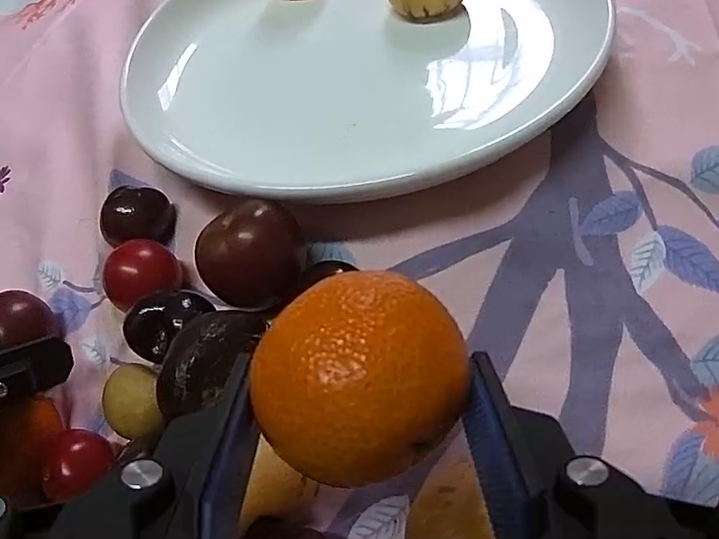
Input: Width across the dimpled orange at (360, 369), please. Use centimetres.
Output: Approx. 4.4 centimetres.
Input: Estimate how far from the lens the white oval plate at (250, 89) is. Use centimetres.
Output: Approx. 27.9 centimetres.
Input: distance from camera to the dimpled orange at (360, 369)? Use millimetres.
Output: Approx. 98 millimetres.
